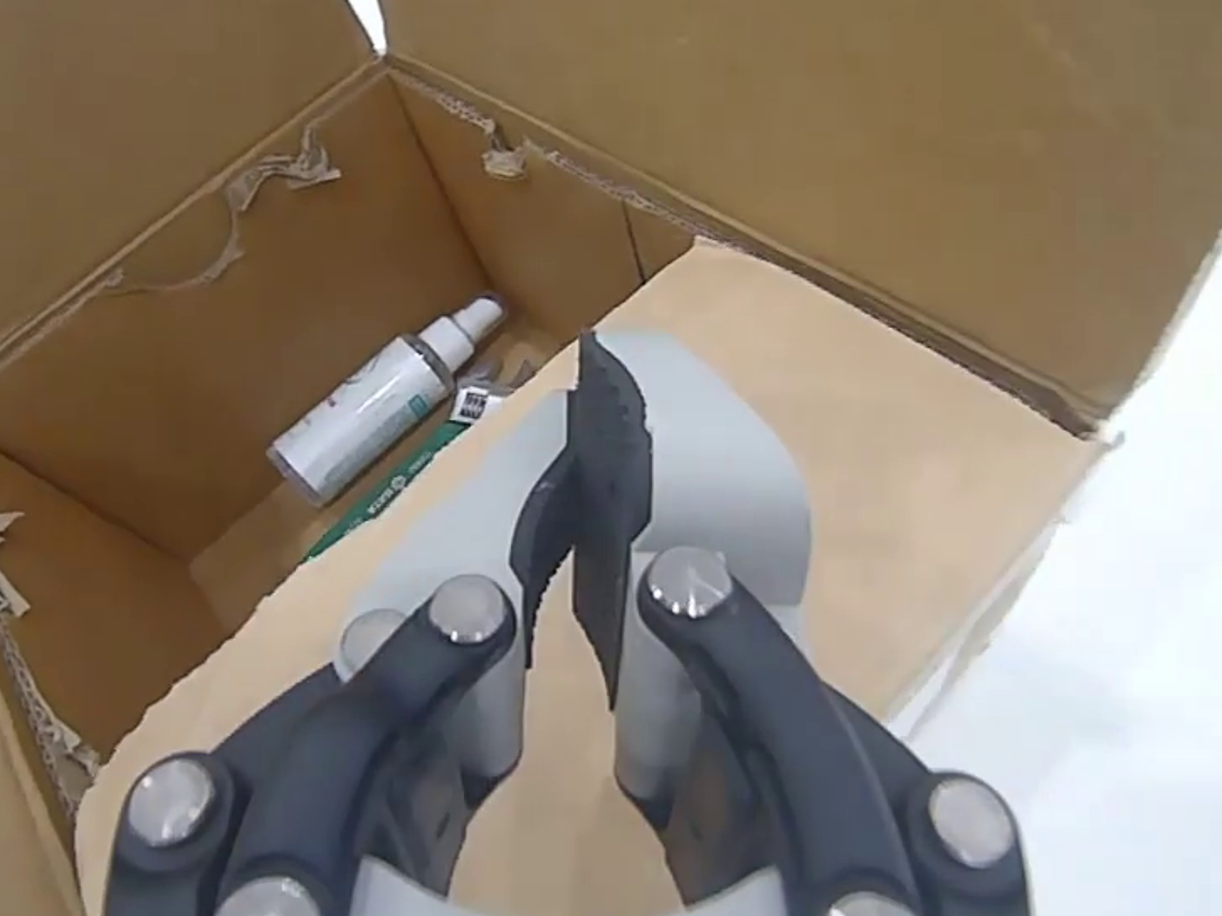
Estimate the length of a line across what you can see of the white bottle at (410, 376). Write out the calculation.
Actual size ≈ 13.7 cm
Opposite edges: (291, 480), (498, 300)
Apparent size = √((498 − 291)² + (480 − 300)²) = 274 px
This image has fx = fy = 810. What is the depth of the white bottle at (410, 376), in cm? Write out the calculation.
Depth = focal length × actual size / apparent size = 810 × 13.7 / 274 = 40.5 cm
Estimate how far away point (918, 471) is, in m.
0.18
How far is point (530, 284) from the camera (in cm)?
39.6
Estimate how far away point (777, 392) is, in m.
0.20
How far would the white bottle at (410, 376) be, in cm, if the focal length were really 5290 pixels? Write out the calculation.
Depth = focal length × actual size / apparent size = 5290 × 13.7 / 274 = 264.5 cm
